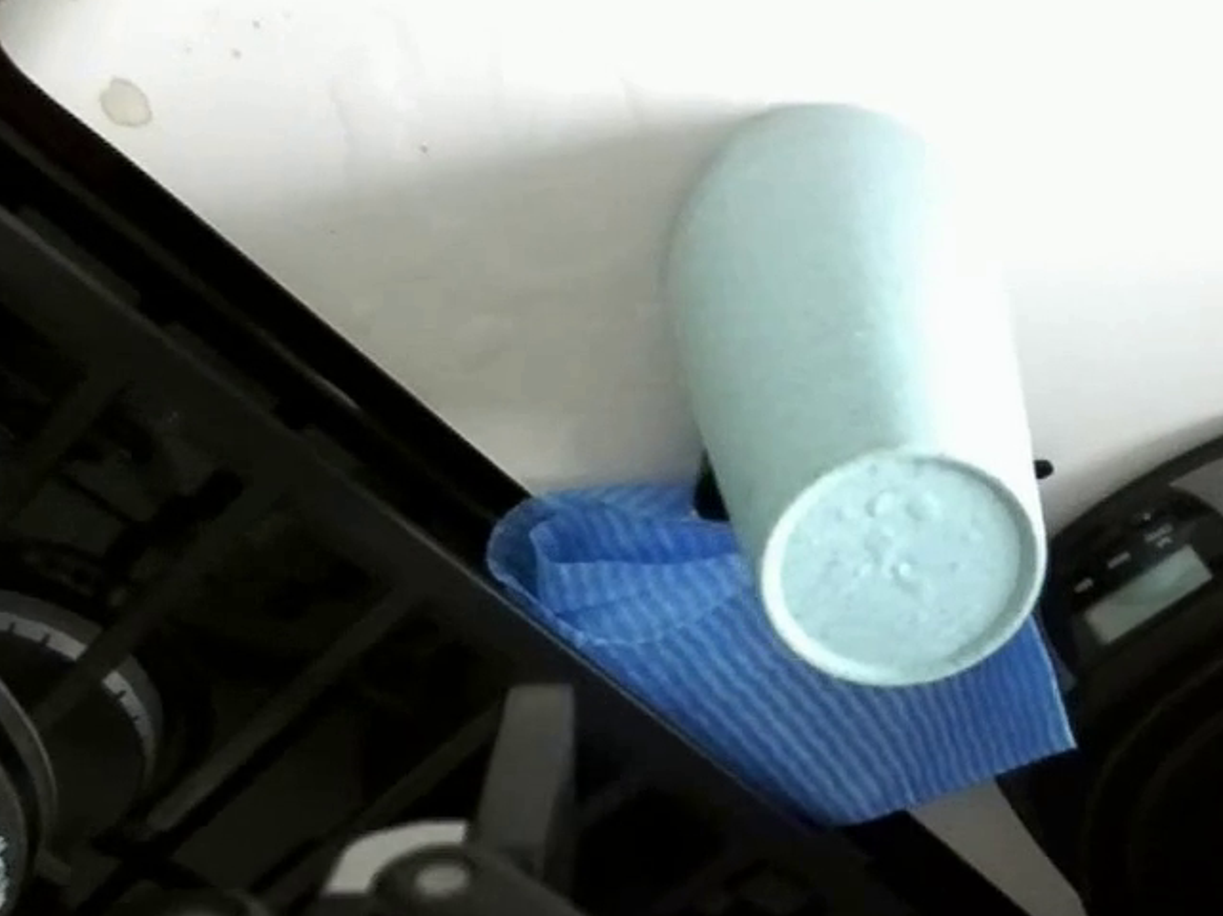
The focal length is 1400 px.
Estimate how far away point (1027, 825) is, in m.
0.482
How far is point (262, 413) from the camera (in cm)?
39.2
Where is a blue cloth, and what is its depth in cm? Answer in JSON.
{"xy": [626, 573], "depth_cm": 43.6}
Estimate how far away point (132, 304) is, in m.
0.383
